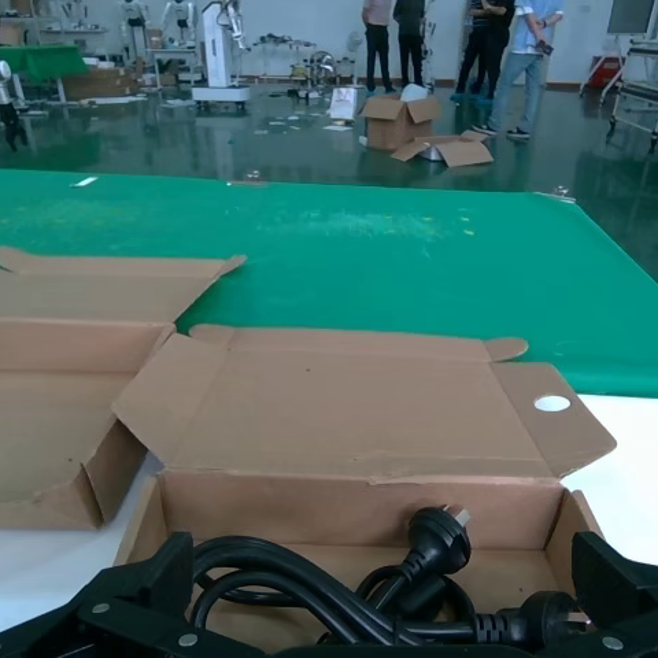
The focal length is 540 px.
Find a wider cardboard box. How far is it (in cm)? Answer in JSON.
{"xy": [26, 348], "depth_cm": 46.9}
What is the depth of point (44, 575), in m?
0.308
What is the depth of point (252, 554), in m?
0.254
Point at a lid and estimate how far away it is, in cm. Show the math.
Pixel: (243, 400)
Edge pixels: (121, 395), (591, 416)
Size in pixels = √((591 - 121)² + (416 - 395)²) = 470 px
Physical size ≈ 31.6 cm
Distance from the camera = focal length · physical size / size in pixels = 540 · 31.6 / 470 = 36.3 cm
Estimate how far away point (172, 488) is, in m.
0.314
